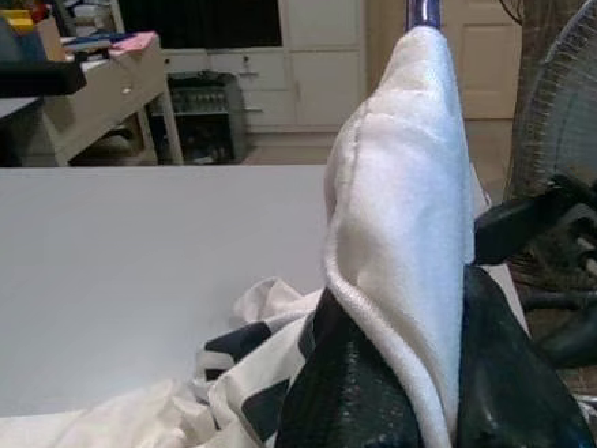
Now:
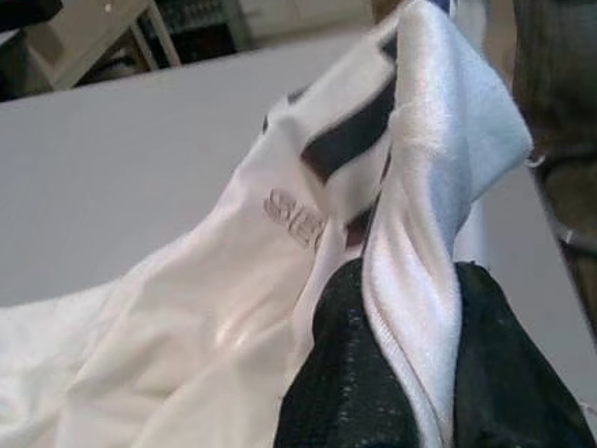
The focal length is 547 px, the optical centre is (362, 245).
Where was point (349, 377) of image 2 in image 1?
on the gripper
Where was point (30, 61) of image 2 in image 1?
[40, 127]
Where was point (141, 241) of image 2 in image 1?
[142, 342]
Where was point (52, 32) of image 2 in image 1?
[68, 103]
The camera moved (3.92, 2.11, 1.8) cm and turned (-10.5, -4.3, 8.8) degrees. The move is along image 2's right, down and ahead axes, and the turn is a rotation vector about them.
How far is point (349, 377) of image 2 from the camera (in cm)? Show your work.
In image 1: it moves with the camera, so can't triangulate
Depth by eye ≈ 6.2 cm
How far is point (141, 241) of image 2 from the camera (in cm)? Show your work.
In image 1: (142, 342)
Lens distortion: small
Without the rotation = (142, 342) rotated by (10.5, 4.3, -8.8) degrees = (201, 268)
Parallax in x = 201 - 141 = 60 px
Pixels from centre = 201 - 362 = -161 px
Depth = (focal length × move right - pixels from centre × move ahead) / parallax = (547 × 3.92 - (-161) × 1.8) / 60 = (2144.24 - (-289.8)) / 60 = 2434.04 / 60 = 40.6 cm
